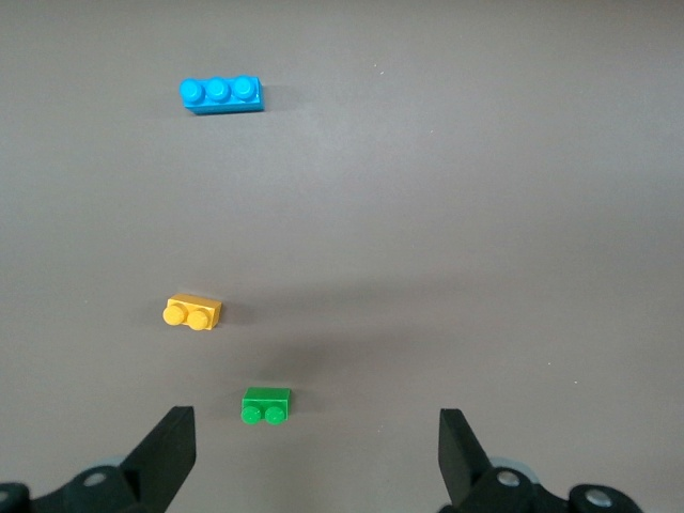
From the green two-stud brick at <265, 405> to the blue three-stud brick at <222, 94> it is 0.409 metres.
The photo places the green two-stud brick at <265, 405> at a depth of 0.568 metres.
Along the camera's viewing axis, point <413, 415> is 0.621 metres out.
